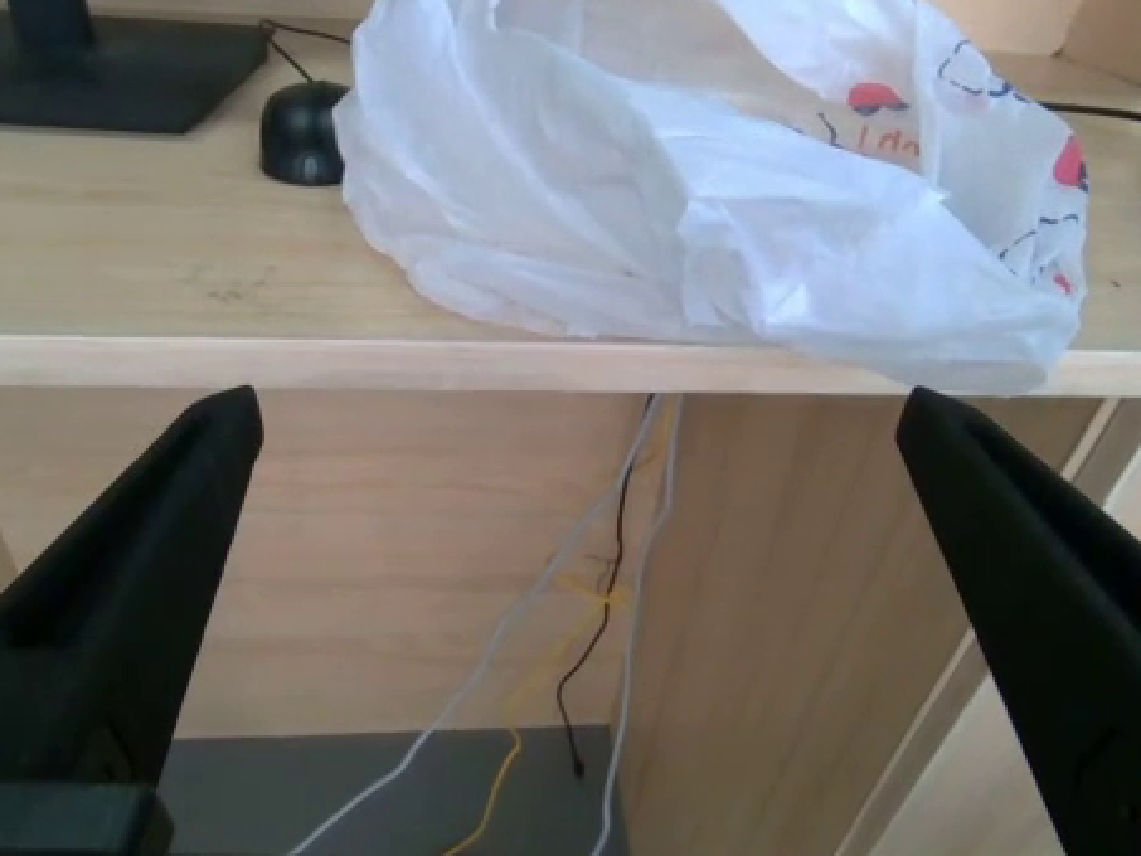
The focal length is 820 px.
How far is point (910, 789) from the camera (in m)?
0.45
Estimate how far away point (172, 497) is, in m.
0.10
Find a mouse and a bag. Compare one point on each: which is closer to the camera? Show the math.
Mouse: pixel (300, 132), depth ≈ 36.2 cm
Bag: pixel (731, 152), depth ≈ 17.1 cm
Comparison: 17.1 < 36.2
Closer to the camera: bag
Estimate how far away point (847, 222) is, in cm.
17.5
